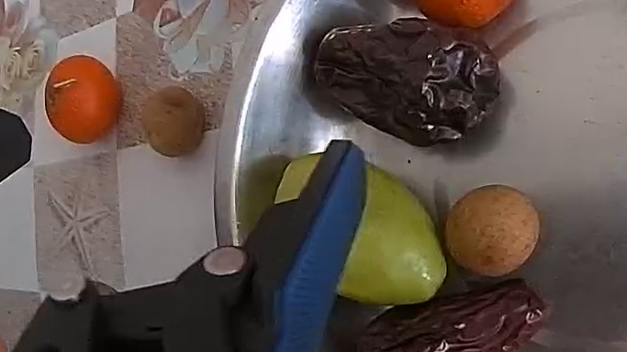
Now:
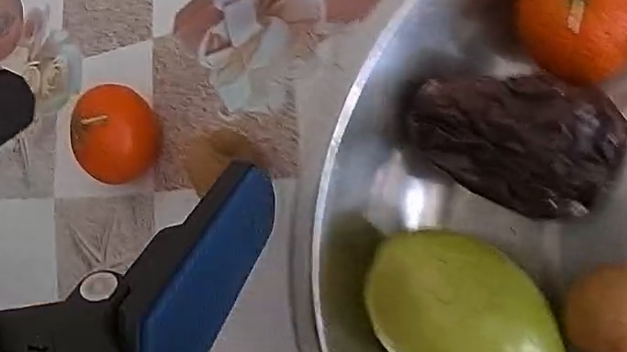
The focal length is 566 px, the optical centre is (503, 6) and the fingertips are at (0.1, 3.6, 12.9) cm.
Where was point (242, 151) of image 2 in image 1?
[187, 105]
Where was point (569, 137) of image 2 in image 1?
[438, 67]
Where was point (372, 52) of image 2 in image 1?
[282, 9]
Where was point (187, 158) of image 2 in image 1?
[143, 115]
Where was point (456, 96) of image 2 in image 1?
[350, 40]
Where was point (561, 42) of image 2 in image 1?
out of view
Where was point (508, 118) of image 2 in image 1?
[388, 54]
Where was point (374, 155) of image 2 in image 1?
[286, 98]
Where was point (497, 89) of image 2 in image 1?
[382, 31]
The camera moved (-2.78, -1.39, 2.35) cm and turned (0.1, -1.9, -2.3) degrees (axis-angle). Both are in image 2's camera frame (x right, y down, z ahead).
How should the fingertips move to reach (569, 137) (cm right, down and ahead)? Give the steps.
In image 1: (438, 67)
Lens distortion: small
With the camera's turn undone = (438, 67) rotated by (-0.1, 1.9, 2.3) degrees = (455, 66)
Disparity in x = 455 − 569 = -114 px
Pixels from centre = 455 − 503 = -48 px
Depth = (focal length × move right − pixels from centre × move ahead) / disparity = (566 × (-2.78) − (-48) × 2.35) / (-114) = (-1573.48 − (-112.8)) / (-114) = -1460.68 / (-114) = 12.8 cm
Right of the camera = (x − centre x) × depth / focal length = (569 − 503) × 12.8 / 566 = 1.5 cm
Down from the camera = (y − centre y) × depth / focal length = (137 − 6) × 12.8 / 566 = 3.0 cm
From the fingertips = (right, down, depth) − fingertips = (1.5, 3.0, 12.8) − (0.1, 3.6, 12.9) = (1.4, -0.6, -0.1) cm
Would closing now pinch that exact spot? yes
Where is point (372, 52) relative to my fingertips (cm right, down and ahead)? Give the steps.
In image 1: (282, 9)
Lens distortion: too large to triangulate
Depth ≈ 13.8 cm
Right of the camera = (x − centre x) × depth / focal length = (372 − 503) × 13.8 / 566 = -3.2 cm
Down from the camera = (y − centre y) × depth / focal length = (52 − 6) × 13.8 / 566 = 1.1 cm
From the fingertips = (right, down, depth) − fingertips = (-3.2, 1.1, 13.8) − (0.1, 3.6, 12.9) = (-3.3, -2.5, 0.9) cm
Would closing now pinch that exact spot? no
